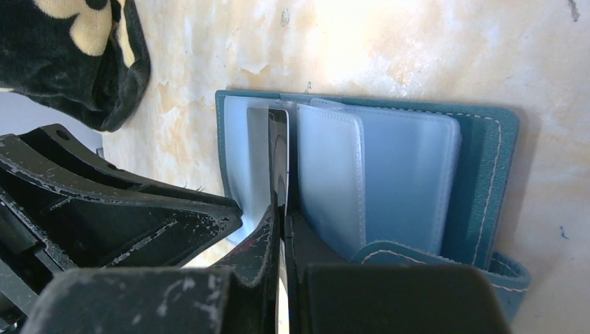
From the viewpoint of this photo, the surface at column 412, row 94 is one hundred one millimetres away.
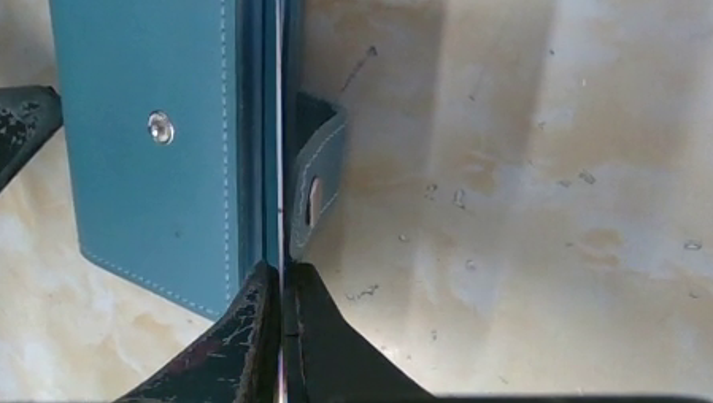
From the viewpoint of this photo, the surface at column 402, row 365 is one hundred eighty-one millimetres away.
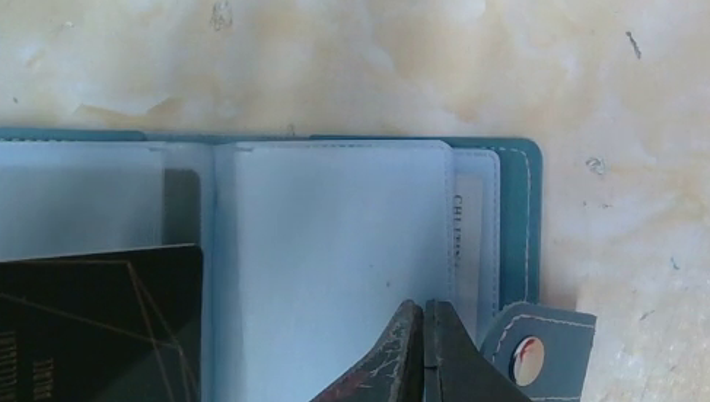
From the viewpoint of this photo, the surface at column 541, row 56 is one hundred fifty-three millimetres away.
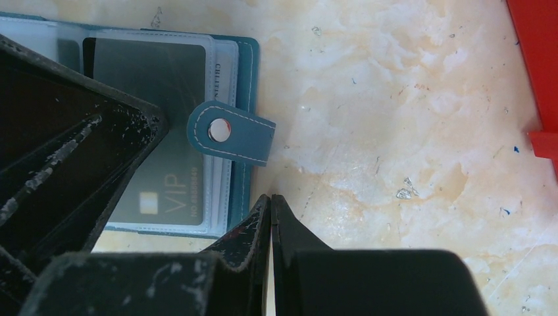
From the viewpoint of this photo, the surface at column 389, row 85 is one hundred forty-five millimetres away.
